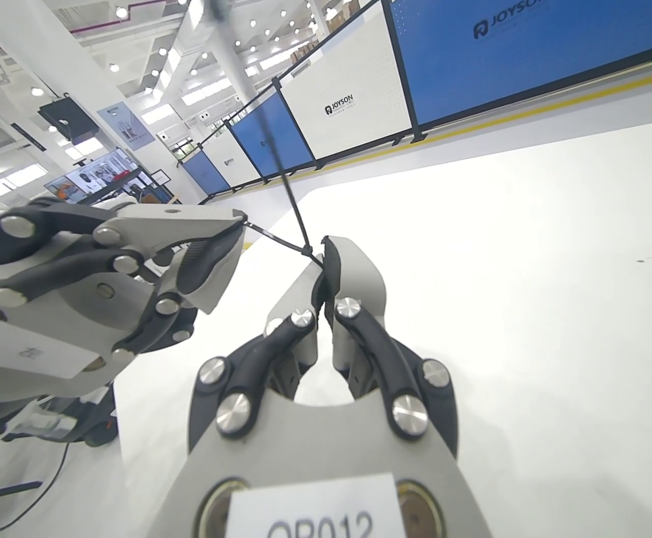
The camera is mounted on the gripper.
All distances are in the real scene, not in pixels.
The distance separating the point at (403, 92) and the point at (194, 346) is roughly 238.5 cm.
The range from the camera to the point at (194, 346) is 34.9 cm.
For the point at (576, 430) versus the point at (531, 258), closer to the camera is the point at (576, 430).
